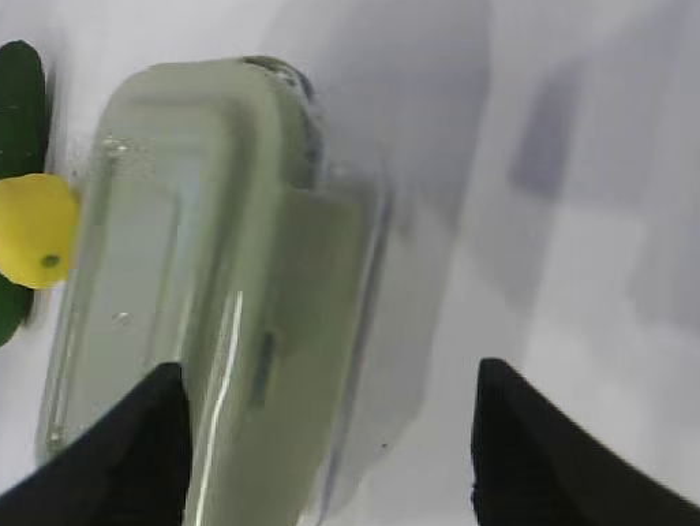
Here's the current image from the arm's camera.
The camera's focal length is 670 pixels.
Question: Cropping in from just one edge, from which edge, top or bottom, would the lemon survive longer than the cucumber?
A: top B: bottom
Answer: A

Question: After flipping this image so top swaps with bottom, is the cucumber on the left or right?
A: left B: right
Answer: A

Question: If I draw an arrow from the lemon to the gripper, does it point right or left?
A: right B: left
Answer: A

